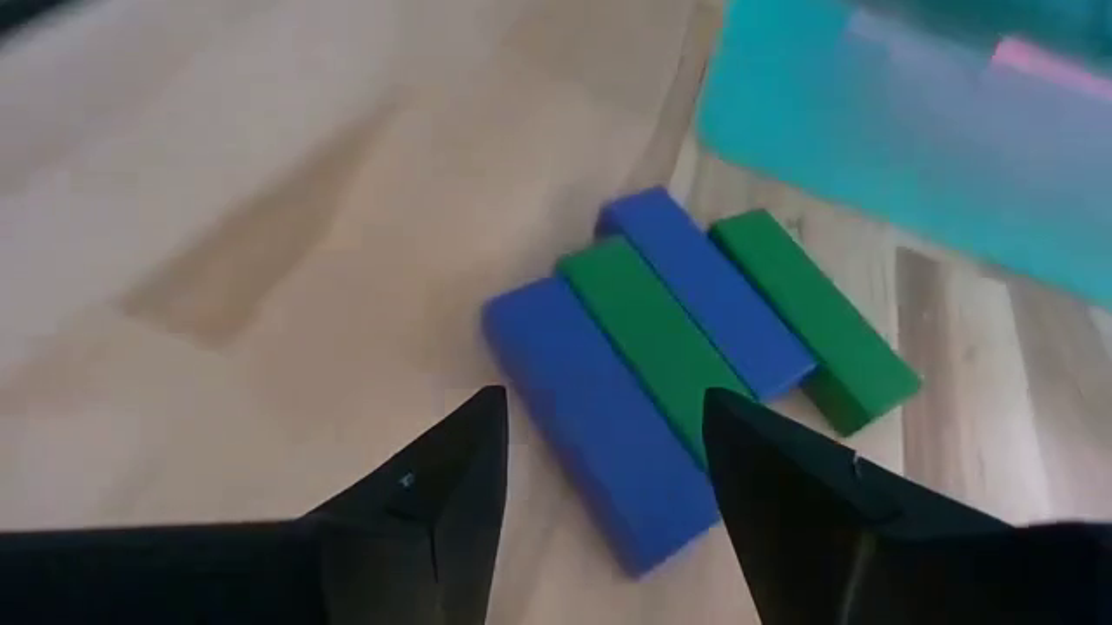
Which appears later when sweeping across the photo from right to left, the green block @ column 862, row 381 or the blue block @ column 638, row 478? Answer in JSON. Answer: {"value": "the blue block"}
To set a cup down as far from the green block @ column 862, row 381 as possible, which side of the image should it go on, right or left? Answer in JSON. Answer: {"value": "left"}
